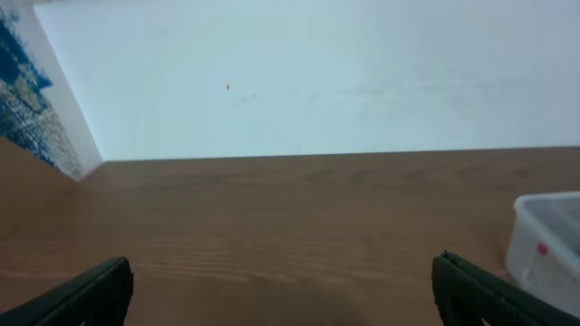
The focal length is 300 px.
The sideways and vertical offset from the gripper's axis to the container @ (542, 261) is 25 cm right and 14 cm down.
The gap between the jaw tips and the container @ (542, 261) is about 32 cm.
